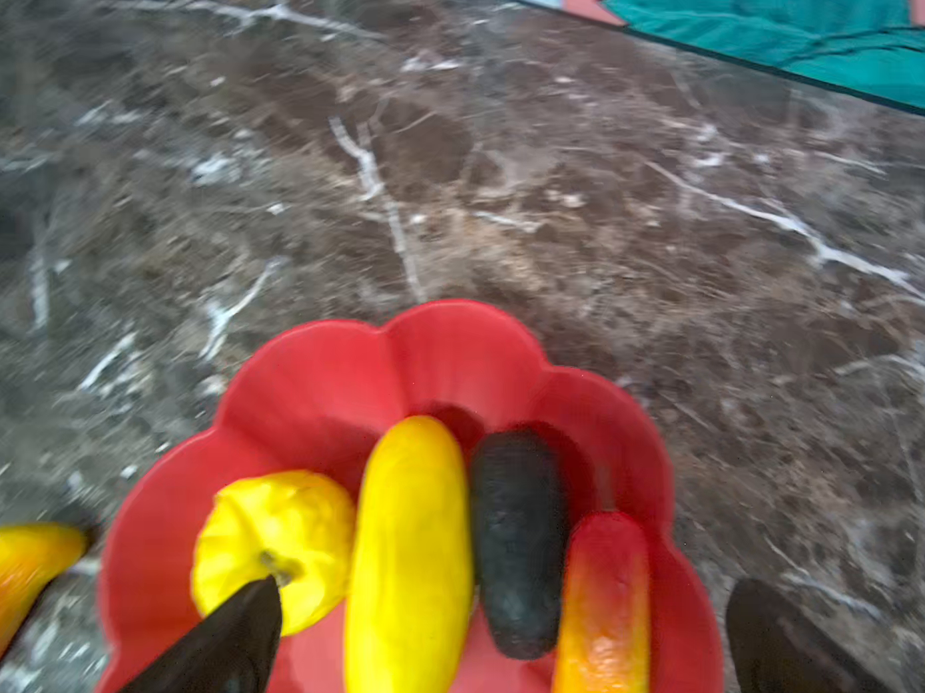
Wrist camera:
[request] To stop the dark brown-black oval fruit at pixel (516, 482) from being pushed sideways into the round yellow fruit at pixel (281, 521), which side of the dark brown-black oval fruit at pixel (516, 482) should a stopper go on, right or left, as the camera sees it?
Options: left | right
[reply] left
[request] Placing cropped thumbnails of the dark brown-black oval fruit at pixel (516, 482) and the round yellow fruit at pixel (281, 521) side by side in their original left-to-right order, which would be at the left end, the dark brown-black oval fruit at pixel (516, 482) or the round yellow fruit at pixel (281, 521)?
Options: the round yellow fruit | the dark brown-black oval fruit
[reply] the round yellow fruit
